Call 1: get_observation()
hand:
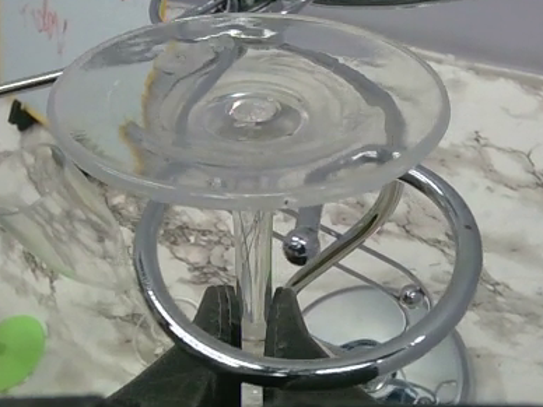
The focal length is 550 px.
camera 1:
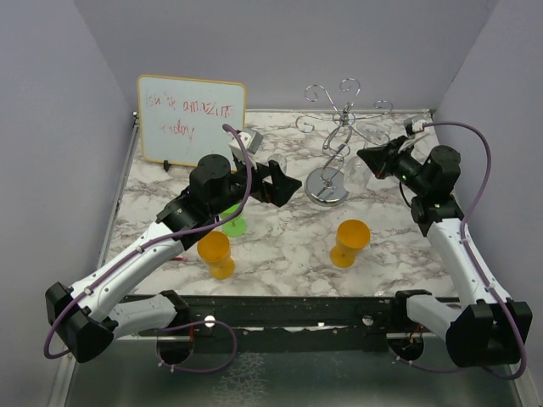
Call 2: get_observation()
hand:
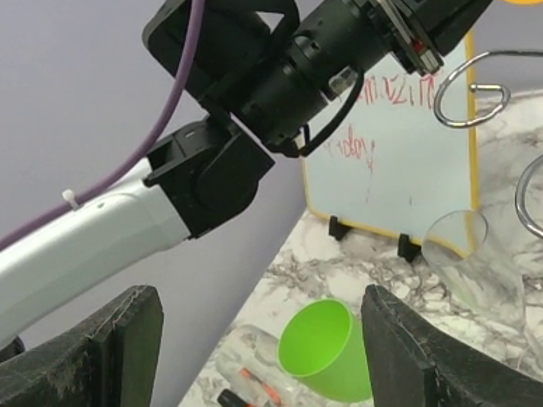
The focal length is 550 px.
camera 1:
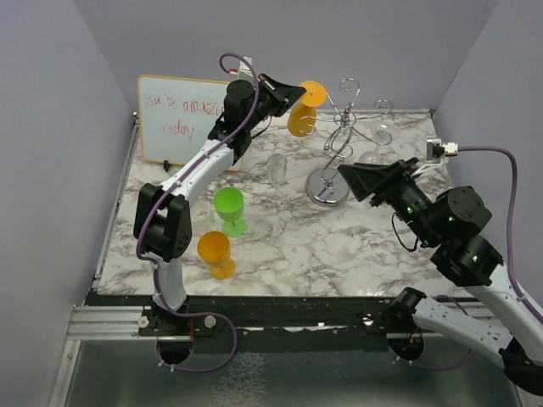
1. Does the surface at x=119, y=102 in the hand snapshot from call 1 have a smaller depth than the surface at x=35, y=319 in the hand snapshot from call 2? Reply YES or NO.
YES
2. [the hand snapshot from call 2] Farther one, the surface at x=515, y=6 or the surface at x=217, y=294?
surface at x=217, y=294
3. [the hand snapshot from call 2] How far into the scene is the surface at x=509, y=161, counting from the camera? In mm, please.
728
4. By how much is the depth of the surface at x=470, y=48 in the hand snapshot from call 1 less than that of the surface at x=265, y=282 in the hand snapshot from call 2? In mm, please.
329
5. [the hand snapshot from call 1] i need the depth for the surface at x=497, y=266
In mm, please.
430
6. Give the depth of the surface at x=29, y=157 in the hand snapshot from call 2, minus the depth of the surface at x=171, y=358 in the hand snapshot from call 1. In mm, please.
662
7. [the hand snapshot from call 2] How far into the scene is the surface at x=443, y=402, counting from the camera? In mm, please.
72
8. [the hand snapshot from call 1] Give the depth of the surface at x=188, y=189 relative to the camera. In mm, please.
88
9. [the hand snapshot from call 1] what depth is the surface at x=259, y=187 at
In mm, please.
90
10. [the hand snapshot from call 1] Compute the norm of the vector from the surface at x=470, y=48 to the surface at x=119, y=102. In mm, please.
550
